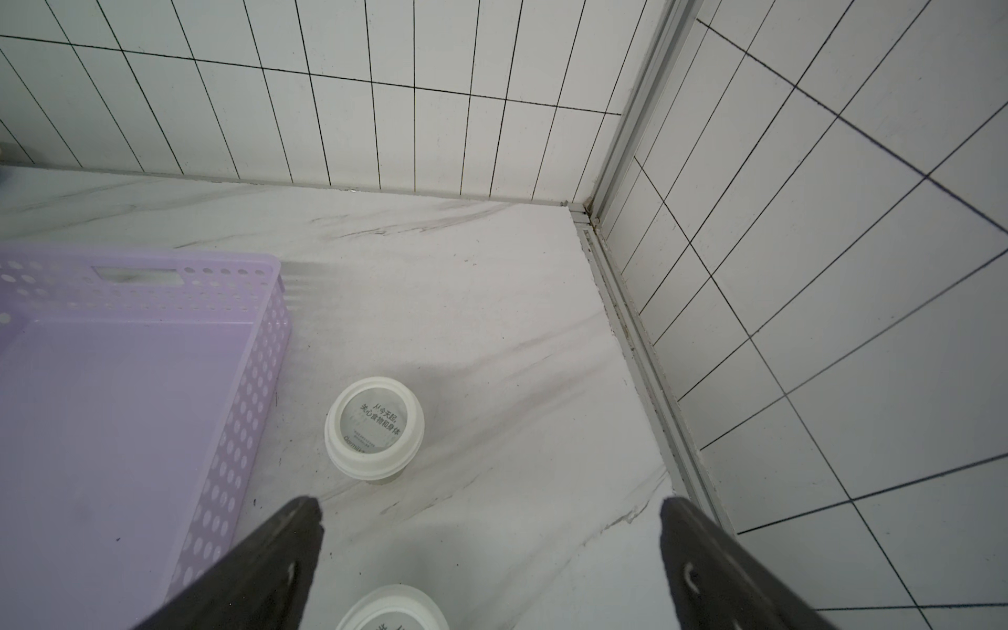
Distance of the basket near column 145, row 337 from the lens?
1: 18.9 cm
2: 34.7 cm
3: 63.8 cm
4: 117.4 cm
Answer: 2
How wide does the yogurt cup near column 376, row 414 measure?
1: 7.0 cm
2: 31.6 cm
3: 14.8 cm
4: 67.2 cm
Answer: 1
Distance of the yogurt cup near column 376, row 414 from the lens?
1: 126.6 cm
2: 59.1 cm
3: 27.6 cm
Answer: 3
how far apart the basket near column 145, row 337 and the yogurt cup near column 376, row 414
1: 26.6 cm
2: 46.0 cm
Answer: 1
